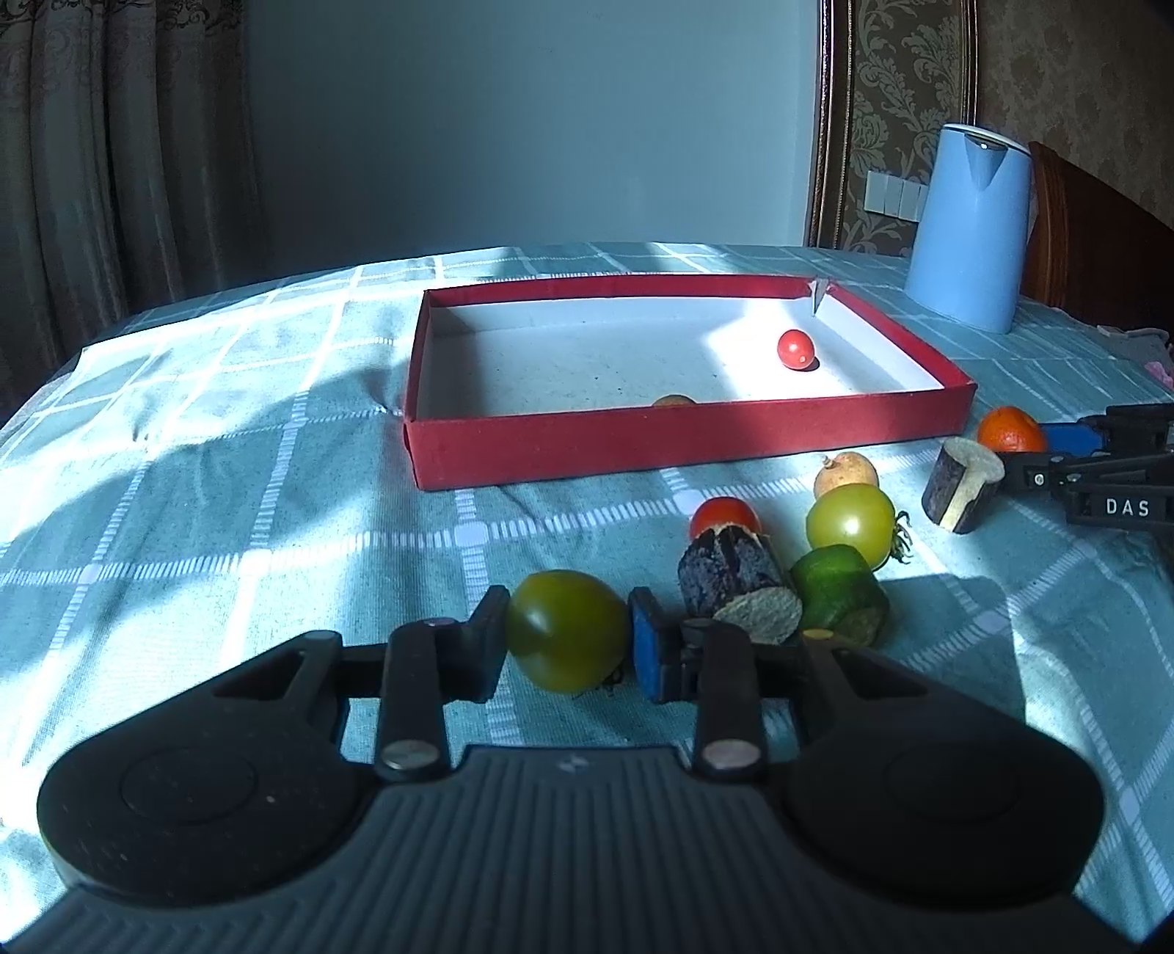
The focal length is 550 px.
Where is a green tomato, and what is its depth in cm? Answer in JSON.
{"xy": [569, 630], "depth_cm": 13.0}
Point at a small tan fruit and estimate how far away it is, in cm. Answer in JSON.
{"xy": [845, 468], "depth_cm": 20.5}
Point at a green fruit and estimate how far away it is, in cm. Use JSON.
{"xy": [837, 588], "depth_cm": 15.1}
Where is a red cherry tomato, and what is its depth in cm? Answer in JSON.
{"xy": [797, 352], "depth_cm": 32.4}
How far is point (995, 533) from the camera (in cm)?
20.2
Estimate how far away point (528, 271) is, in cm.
51.2
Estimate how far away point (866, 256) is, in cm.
72.4
